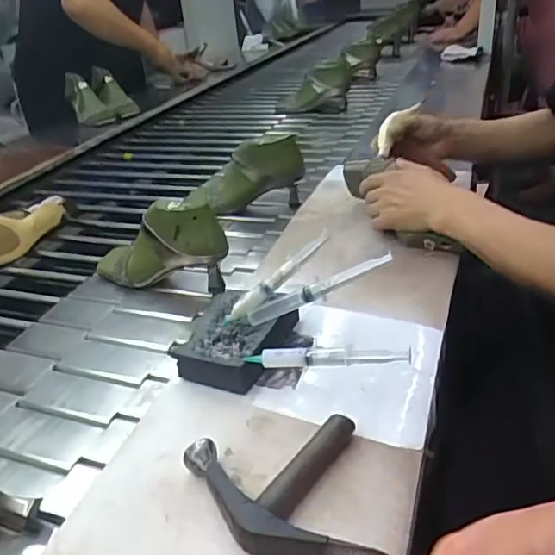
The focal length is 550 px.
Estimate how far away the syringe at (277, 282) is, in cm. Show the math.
Edges: (225, 320), (328, 237)
Actual size across the line of sight ≈ 13.9 cm
Size in the image = √((328 − 225)² + (320 − 237)²) = 132 px
Depth = focal length × actual size ÷ size in the image = 550 × 13.9 ÷ 132 = 57.9 cm
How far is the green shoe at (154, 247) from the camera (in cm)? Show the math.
Edges: (105, 255), (227, 255)
Actual size across the line of sight ≈ 17.6 cm
Size in the image = 227 − 105 = 122 px
Depth = focal length × actual size ÷ size in the image = 550 × 17.6 ÷ 122 = 79.3 cm
